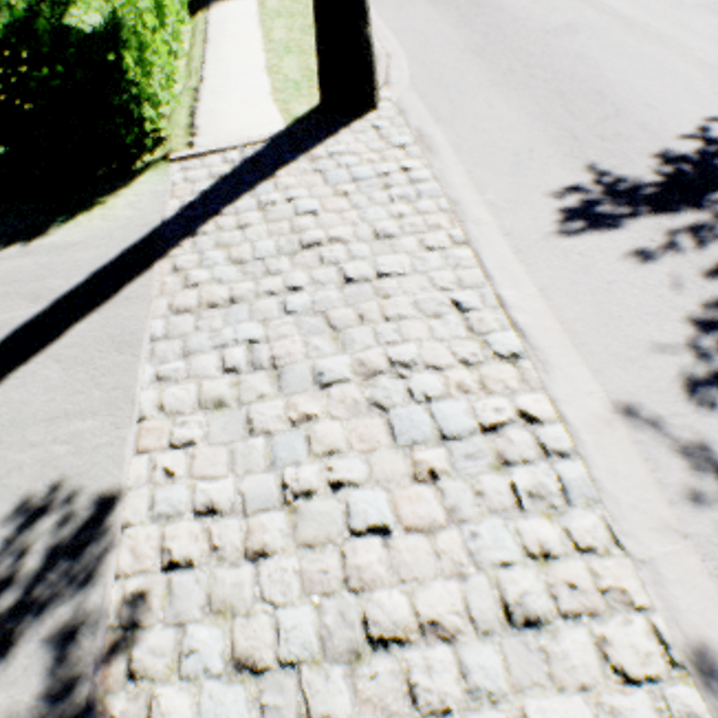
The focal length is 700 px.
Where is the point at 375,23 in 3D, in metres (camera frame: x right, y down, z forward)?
(0.31, -6.84, 13.70)

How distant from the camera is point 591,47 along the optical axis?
1138 centimetres

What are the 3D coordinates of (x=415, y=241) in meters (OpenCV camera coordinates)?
(0.55, -1.25, 7.32)

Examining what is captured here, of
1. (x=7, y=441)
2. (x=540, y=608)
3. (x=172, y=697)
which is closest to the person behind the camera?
(x=172, y=697)

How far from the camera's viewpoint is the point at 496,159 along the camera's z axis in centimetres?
858

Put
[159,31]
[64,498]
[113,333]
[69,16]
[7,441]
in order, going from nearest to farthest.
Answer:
[64,498], [7,441], [113,333], [69,16], [159,31]

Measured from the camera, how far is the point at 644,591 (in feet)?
14.4

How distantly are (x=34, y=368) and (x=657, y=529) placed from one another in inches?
201

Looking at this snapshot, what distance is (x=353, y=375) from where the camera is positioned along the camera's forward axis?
580 centimetres

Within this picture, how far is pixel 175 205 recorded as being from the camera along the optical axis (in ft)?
27.5

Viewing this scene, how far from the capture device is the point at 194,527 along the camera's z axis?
4.85 meters

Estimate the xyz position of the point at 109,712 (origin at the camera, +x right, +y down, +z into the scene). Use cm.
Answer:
(-140, 192, 400)

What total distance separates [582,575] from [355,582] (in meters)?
1.32

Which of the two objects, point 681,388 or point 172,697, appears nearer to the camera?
point 172,697

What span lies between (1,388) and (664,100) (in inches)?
349

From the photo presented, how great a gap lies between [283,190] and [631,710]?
6.27m

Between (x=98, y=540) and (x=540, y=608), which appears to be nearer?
(x=540, y=608)

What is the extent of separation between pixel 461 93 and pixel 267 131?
117 inches

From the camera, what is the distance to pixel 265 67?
1189cm

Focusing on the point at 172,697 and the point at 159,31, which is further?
the point at 159,31

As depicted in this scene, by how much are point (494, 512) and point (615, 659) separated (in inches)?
40.7

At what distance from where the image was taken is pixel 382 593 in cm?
438

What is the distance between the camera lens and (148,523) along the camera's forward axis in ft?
16.1
